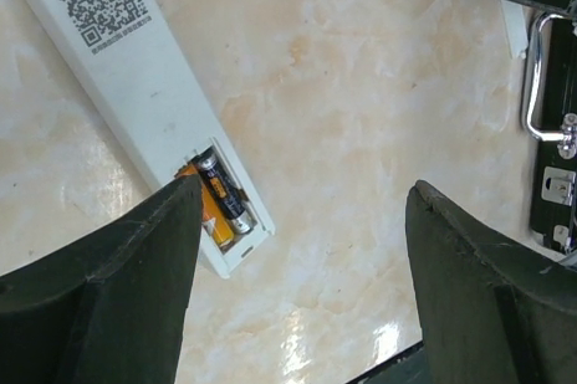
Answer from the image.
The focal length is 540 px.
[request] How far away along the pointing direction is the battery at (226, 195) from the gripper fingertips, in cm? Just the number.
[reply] 4.4
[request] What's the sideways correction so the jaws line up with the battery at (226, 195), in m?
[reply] left by 0.031
